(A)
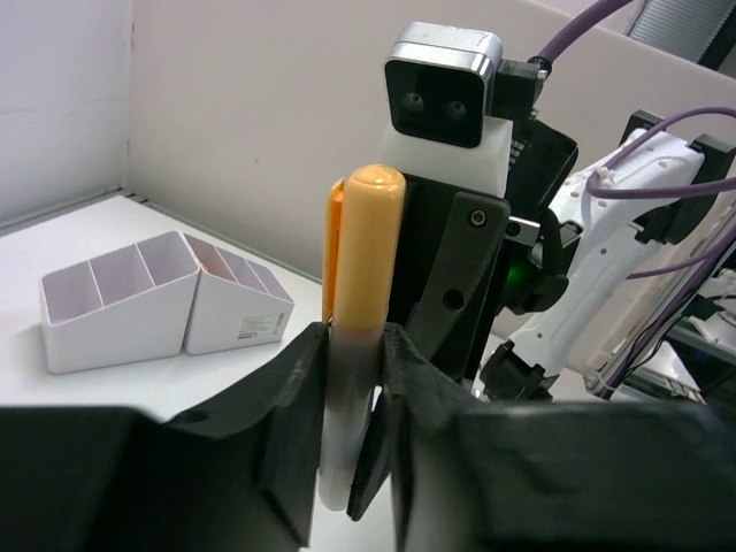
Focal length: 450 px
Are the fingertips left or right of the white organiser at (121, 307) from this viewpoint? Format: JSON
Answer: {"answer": "right"}
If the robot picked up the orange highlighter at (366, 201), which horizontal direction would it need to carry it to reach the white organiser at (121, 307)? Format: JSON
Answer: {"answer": "left"}
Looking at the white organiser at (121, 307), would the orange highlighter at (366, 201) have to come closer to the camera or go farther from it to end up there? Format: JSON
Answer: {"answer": "farther"}
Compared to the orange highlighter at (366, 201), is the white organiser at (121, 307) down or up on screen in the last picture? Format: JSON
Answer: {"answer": "down"}
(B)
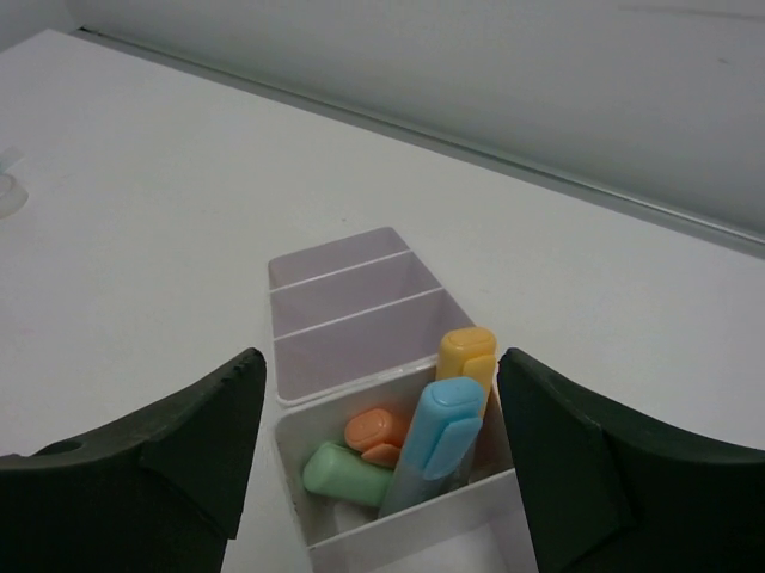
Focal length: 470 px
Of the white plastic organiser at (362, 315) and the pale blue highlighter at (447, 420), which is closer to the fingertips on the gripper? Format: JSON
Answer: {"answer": "pale blue highlighter"}
